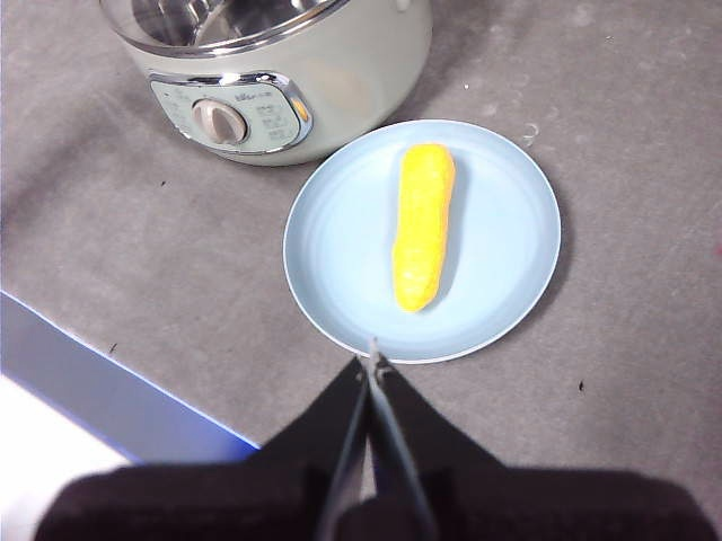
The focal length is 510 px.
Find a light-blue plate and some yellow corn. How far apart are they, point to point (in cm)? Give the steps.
Light-blue plate: pixel (508, 237), depth: about 37.2 cm
Yellow corn: pixel (422, 224), depth: about 35.5 cm
Difference in the image plane: about 6.5 cm
Depth difference = 37.2 - 35.5 = 1.7 cm
Distance = sqrt(difference in the image plane^2 + depth difference^2) = sqrt(6.5^2 + 1.7^2) = 6.7 cm
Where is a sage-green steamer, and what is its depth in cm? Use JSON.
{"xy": [350, 79], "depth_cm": 37.0}
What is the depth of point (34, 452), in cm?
37.8
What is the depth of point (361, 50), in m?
0.36
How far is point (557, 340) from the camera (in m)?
0.34
